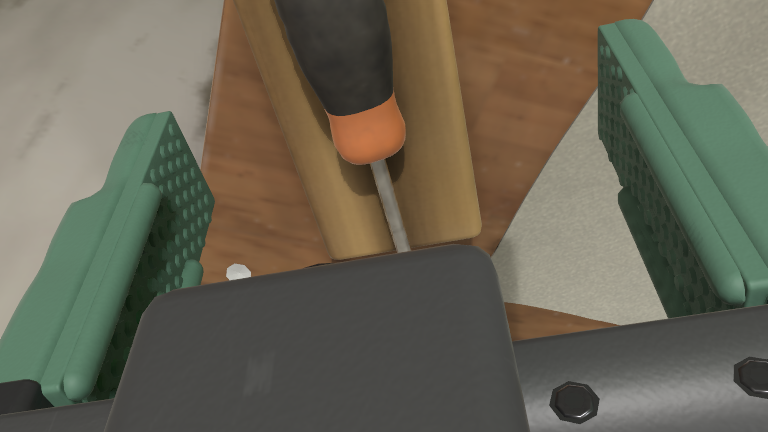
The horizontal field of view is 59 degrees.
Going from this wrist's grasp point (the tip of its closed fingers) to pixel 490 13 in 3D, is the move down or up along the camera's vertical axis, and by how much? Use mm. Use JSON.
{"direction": "up", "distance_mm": 56}

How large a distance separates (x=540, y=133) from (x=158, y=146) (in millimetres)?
194

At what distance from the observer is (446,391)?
0.150 ft

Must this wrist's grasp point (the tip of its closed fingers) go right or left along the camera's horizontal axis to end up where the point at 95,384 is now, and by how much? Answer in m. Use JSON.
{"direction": "left", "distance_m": 0.047}

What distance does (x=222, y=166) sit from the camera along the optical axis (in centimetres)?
30.4

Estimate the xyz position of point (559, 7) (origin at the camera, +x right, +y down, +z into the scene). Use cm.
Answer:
(6.7, -8.0, 25.8)

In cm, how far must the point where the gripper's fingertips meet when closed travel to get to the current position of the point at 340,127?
7.2

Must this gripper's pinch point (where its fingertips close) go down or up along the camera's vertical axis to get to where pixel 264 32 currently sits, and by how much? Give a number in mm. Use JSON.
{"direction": "up", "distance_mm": 40}

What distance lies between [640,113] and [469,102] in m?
0.17

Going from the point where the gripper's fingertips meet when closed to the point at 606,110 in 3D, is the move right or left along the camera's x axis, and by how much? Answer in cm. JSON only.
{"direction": "right", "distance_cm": 4.7}

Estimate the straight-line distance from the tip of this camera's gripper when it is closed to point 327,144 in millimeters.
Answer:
105

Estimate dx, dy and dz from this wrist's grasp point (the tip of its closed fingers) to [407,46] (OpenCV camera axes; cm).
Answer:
(0.7, -3.6, 7.6)

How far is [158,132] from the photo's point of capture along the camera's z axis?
14.6 centimetres

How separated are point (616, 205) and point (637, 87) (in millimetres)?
213

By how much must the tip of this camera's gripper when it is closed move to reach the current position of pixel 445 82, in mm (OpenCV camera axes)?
(21, -26, 86)

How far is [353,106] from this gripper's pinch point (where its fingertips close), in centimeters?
6.4

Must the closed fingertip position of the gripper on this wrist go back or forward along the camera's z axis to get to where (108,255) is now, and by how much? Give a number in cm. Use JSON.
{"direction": "back", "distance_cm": 3.9}

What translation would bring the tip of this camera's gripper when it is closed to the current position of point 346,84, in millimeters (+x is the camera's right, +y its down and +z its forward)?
(-13, -19, 54)

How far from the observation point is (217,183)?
0.31 metres

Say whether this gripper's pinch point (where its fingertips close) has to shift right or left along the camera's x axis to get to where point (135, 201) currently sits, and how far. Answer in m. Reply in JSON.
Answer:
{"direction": "left", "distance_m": 0.049}
